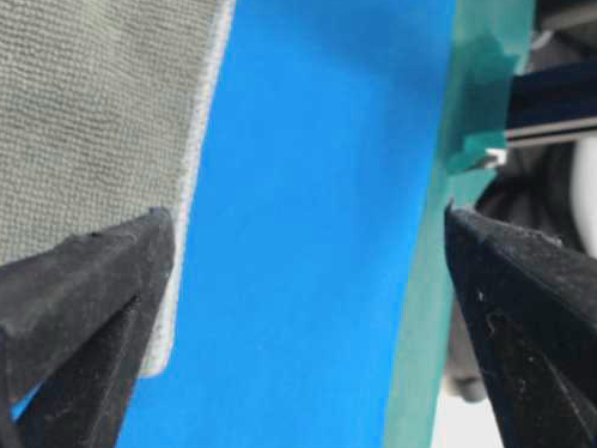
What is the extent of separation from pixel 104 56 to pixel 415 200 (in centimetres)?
13.8

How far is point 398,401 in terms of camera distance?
0.297m

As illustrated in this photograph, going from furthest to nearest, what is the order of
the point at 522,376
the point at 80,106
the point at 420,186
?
the point at 420,186
the point at 80,106
the point at 522,376

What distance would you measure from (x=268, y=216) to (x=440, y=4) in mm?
117

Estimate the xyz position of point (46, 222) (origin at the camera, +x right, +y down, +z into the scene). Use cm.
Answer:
(-7.1, -0.1, 21.6)

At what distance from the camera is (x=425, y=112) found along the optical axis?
11.99 inches

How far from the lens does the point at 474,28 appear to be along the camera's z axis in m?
0.318

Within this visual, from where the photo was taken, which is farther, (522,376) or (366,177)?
(366,177)

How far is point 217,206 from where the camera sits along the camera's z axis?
25.8 cm

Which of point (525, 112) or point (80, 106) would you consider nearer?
point (80, 106)

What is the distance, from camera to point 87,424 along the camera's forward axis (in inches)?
4.68

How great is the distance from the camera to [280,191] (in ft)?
0.889

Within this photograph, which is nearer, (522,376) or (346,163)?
(522,376)

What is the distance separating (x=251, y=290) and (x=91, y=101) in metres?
0.086

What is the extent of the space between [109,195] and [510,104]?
180 mm

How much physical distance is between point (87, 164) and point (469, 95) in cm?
16.8

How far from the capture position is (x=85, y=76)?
21.7 centimetres

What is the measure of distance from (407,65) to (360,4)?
0.031m

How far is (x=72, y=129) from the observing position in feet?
0.711

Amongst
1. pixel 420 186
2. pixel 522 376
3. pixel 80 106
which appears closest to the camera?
pixel 522 376

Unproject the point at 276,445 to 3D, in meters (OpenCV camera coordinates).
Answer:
(-0.008, 0.077, 0.268)

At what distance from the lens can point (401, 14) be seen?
29.6 cm

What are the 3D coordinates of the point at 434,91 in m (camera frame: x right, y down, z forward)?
(0.055, -0.053, 0.307)
